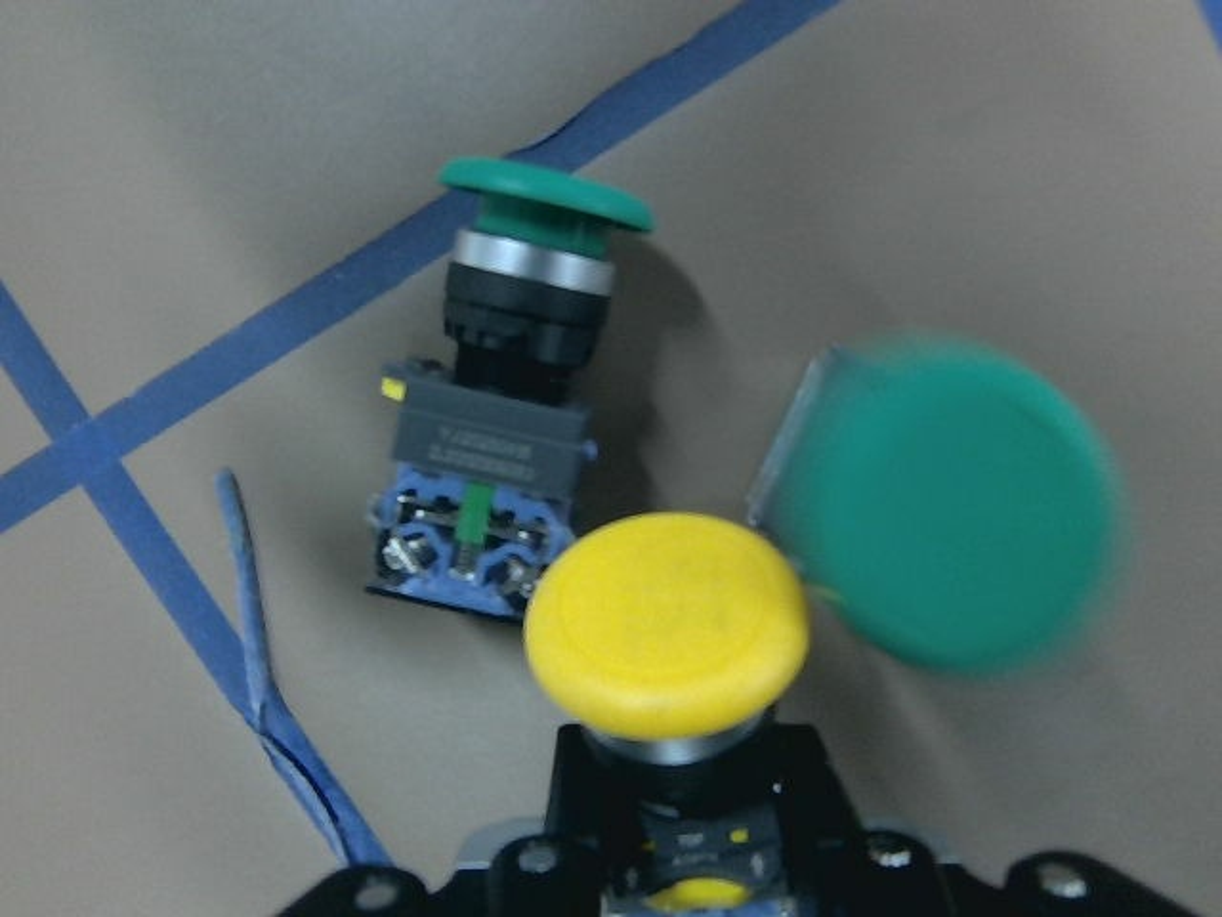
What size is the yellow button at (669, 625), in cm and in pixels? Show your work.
Actual size: about 4.2 cm
Opposite edges: (525, 636), (807, 616)
Size in pixels = sqrt((807 - 525)^2 + (636 - 616)^2) = 283 px
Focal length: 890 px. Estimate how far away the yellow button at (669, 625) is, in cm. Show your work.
Distance = focal length * actual size / size in pixels = 890 * 4.2 / 283 = 13.2 cm
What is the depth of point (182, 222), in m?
0.177
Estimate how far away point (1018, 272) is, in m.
0.179
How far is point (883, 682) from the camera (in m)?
0.189
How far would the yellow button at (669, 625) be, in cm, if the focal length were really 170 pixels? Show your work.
Distance = focal length * actual size / size in pixels = 170 * 4.2 / 283 = 2.5 cm
